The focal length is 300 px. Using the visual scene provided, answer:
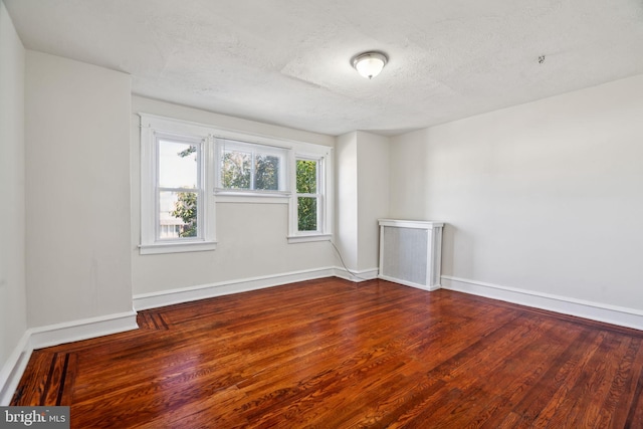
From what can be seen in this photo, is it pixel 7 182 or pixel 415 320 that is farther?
pixel 415 320

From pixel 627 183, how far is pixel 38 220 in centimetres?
538

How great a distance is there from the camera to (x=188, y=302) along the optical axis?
12.1 ft

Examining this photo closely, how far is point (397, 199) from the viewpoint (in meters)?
5.19

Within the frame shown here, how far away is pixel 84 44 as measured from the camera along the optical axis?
7.75 ft

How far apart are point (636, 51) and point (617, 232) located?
65.4 inches

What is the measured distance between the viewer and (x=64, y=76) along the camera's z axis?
255cm

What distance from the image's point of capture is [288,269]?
472cm

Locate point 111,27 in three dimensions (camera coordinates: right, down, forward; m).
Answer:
(-1.51, -1.34, 2.15)

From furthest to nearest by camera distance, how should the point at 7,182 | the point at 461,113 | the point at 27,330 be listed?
the point at 461,113, the point at 27,330, the point at 7,182

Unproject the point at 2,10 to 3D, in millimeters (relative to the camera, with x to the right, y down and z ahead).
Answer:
(-1963, -1255, 1842)

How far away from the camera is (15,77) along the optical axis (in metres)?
2.17

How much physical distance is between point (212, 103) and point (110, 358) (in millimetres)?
2805

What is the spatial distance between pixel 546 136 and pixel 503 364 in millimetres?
2675

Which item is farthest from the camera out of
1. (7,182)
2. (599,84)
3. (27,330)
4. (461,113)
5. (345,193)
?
(345,193)

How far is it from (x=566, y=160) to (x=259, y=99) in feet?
11.6

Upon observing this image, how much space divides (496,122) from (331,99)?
7.21 ft

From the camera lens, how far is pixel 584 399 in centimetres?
184

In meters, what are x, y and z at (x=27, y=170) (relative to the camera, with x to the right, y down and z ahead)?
(-2.36, -0.35, 2.40)

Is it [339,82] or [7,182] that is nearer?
[7,182]

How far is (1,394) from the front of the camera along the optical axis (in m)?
1.69

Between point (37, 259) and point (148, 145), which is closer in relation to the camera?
point (37, 259)

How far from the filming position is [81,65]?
2621 millimetres
